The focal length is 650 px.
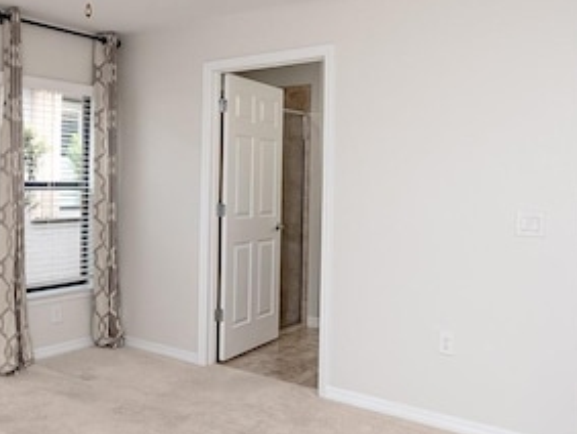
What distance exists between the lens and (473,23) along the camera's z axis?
3.65 metres

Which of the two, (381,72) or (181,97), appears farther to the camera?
(181,97)

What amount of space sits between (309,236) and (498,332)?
110 inches

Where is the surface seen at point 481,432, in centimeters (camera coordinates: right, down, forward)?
(98, 112, 369)

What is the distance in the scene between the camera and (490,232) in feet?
12.0

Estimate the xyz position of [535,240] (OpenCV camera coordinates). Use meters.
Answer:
(1.21, 0.11, 3.54)

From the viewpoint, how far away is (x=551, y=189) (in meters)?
3.49

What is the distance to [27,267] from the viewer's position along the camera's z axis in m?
4.54

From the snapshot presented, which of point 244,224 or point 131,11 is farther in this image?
point 244,224

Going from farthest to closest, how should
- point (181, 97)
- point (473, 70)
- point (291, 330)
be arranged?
point (291, 330)
point (181, 97)
point (473, 70)

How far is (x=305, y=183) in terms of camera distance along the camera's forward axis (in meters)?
6.24

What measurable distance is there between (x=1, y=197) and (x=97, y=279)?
110 cm

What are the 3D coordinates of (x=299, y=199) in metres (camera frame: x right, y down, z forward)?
(0.07, -0.17, 6.15)

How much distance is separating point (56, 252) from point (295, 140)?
249 centimetres

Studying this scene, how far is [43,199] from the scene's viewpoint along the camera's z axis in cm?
460

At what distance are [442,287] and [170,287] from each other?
2045mm

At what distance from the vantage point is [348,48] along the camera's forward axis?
401 cm

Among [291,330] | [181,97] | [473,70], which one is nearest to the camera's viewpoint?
[473,70]

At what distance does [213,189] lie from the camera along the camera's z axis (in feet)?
15.5

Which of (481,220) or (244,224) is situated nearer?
(481,220)

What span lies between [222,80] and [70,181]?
54.9 inches

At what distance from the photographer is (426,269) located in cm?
384

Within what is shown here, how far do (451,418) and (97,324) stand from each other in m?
2.64
